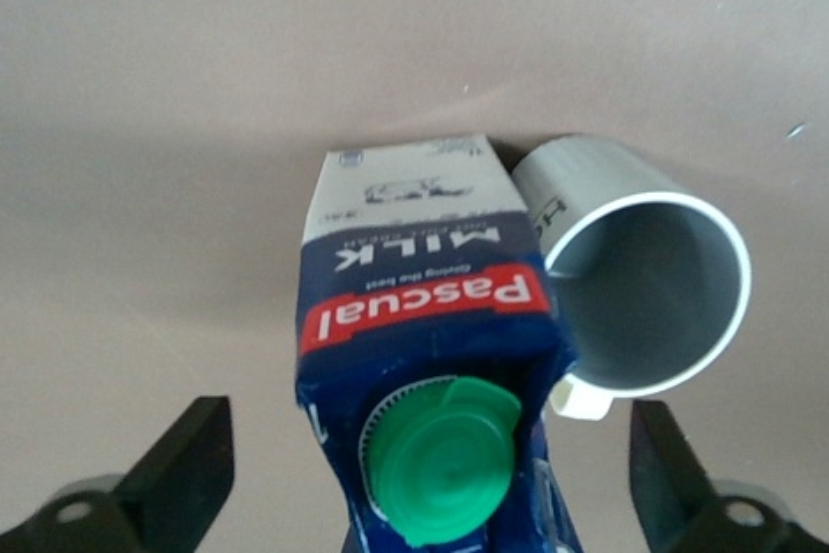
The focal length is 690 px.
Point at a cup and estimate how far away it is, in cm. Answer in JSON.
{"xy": [647, 264], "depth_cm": 31.1}
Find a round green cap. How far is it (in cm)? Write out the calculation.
Pixel: (439, 467)
Edge pixels: (429, 543), (450, 380)
Span in the image = √((450 - 429)² + (543 - 380)²) = 164 px
Real span ≈ 3.7 cm
Depth = focal length × real span / span in the image = 690 × 3.7 / 164 = 15.6 cm
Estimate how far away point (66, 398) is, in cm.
33.5
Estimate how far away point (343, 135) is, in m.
0.312
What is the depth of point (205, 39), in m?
0.293
